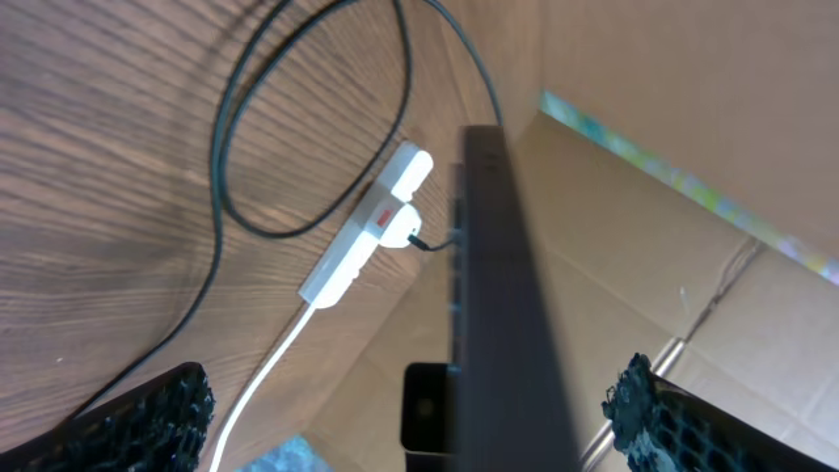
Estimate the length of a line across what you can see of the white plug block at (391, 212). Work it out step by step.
Actual span ~ 20.4 cm
Opposite edges: (325, 308), (431, 156)
Span in the image = sqrt((431 - 325)**2 + (308 - 156)**2) = 185 px
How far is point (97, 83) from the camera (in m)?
0.185
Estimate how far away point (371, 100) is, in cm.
35.9
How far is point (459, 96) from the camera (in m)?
0.494
